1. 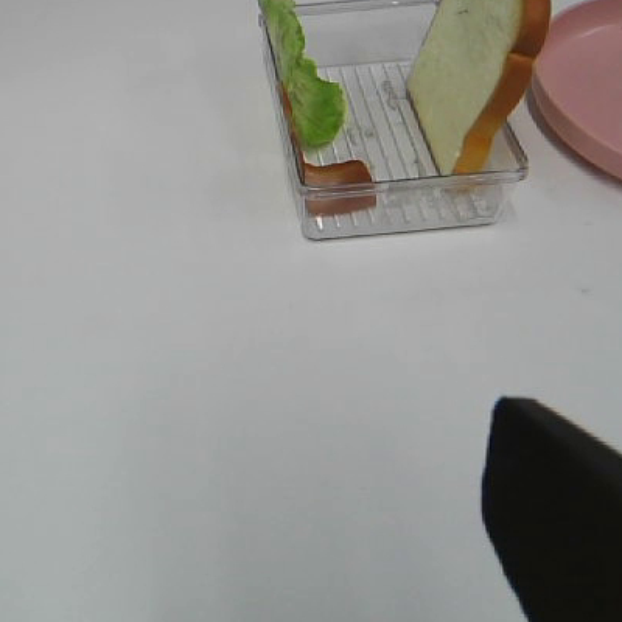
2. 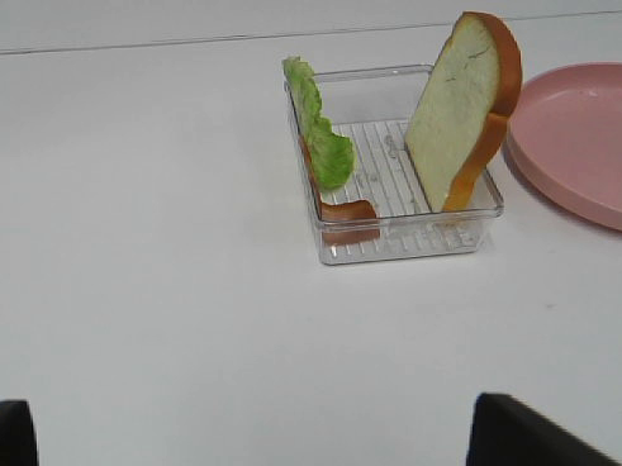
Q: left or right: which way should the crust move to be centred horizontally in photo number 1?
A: left
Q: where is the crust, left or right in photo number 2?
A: right
